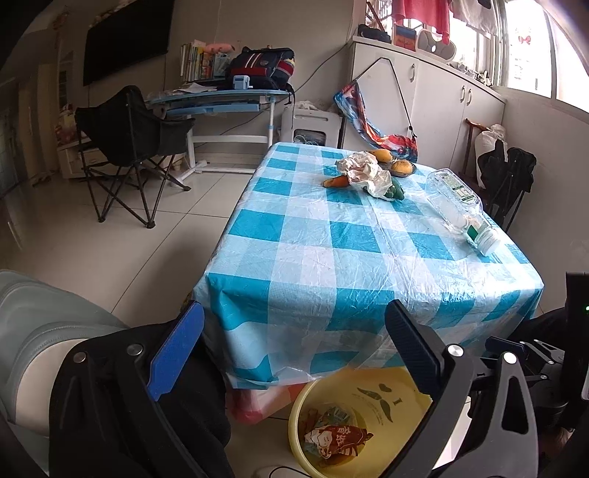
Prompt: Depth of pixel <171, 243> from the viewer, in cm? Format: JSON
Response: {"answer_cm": 87.0}

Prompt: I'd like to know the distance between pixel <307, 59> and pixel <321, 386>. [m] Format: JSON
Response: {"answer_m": 1.660}

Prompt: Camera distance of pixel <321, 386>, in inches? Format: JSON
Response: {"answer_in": 12.0}

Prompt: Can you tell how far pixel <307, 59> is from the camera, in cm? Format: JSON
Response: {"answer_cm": 115.0}

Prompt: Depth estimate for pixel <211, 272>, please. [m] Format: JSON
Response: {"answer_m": 0.187}

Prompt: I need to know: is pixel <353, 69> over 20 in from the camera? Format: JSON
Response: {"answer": true}

